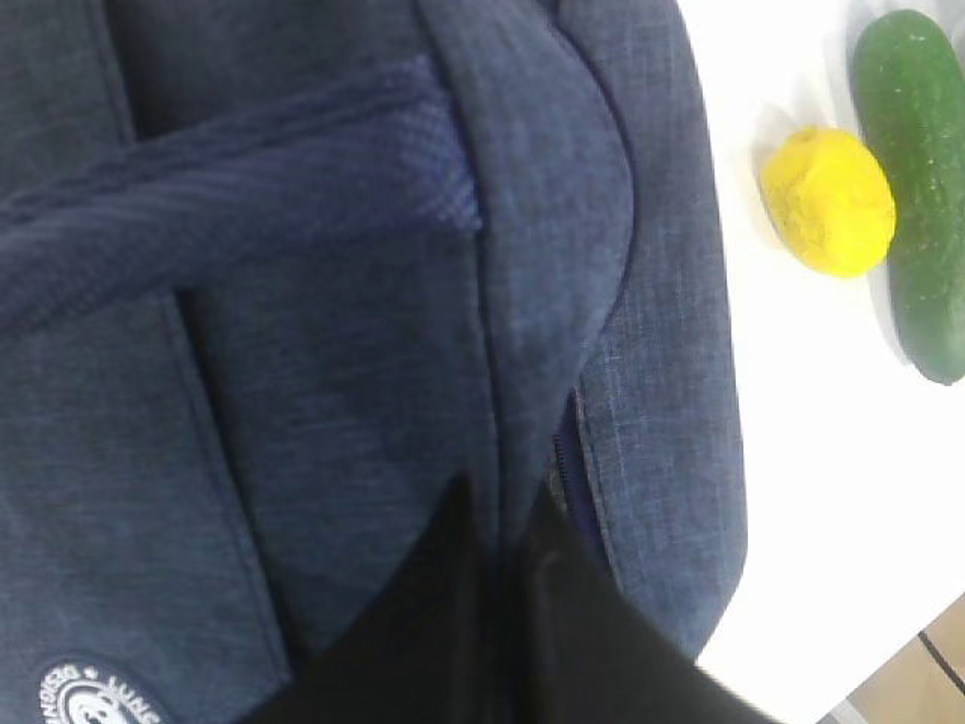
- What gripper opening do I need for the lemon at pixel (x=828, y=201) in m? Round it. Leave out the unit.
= 0.06
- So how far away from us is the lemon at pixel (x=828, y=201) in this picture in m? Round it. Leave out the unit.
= 0.30
